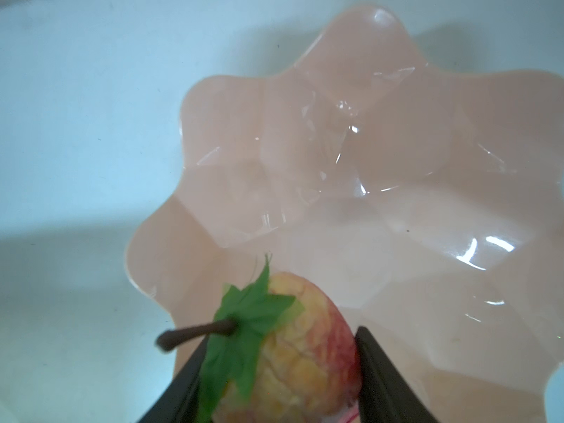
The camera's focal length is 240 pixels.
- pink wavy plate visible: true
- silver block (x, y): not in view
